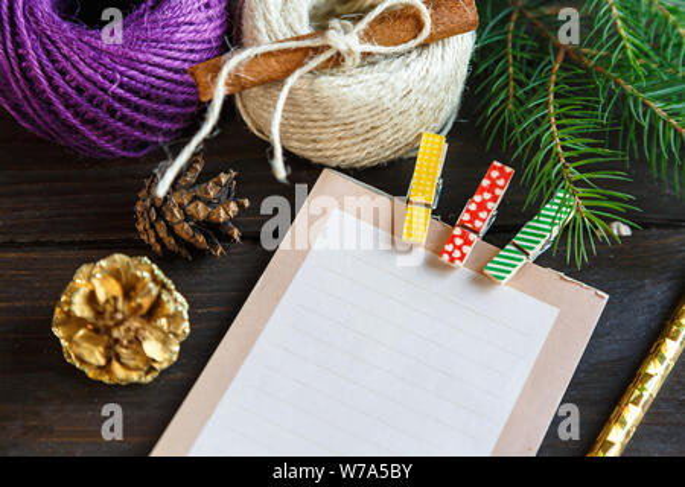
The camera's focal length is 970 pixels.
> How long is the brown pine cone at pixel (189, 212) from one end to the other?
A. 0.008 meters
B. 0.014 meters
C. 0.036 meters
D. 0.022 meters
C. 0.036 meters
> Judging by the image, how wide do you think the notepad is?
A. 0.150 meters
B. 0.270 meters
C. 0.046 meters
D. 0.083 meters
D. 0.083 meters
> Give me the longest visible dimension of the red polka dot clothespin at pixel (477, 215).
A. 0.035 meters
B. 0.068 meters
A. 0.035 meters
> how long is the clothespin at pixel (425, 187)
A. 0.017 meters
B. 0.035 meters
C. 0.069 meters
B. 0.035 meters
